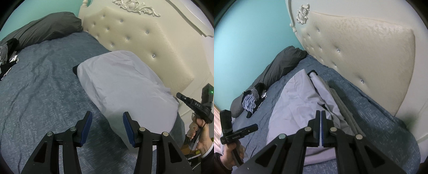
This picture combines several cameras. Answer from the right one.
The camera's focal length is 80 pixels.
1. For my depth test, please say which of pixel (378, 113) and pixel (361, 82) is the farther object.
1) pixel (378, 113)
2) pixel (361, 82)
2) pixel (361, 82)
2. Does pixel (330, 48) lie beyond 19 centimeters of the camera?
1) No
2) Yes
2) Yes
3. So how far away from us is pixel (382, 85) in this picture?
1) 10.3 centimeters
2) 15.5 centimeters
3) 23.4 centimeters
2) 15.5 centimeters
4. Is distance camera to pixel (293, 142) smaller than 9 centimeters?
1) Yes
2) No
1) Yes
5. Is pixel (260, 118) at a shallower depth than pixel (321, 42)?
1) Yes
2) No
2) No
